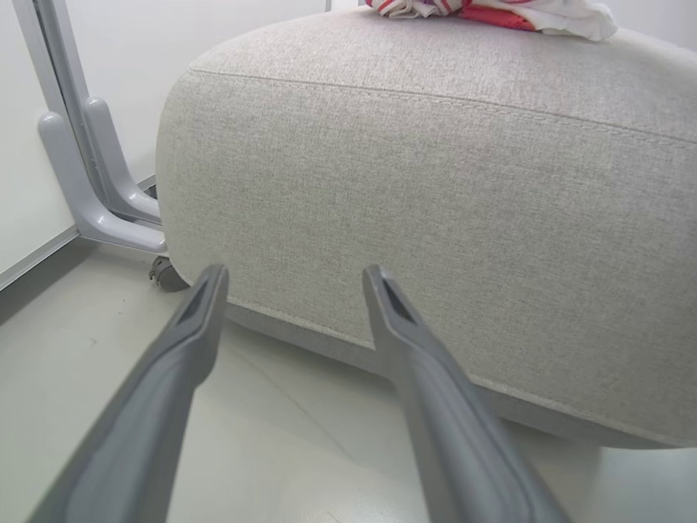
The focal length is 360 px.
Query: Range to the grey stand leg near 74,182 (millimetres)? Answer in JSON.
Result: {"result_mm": 463}
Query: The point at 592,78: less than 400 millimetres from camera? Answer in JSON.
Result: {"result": true}
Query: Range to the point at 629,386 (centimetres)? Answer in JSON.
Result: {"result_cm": 27.5}
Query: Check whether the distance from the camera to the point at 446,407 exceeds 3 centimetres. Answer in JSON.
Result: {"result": true}
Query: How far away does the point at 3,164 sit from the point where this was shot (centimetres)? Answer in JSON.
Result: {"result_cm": 36.5}
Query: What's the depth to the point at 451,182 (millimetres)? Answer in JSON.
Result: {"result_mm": 235}
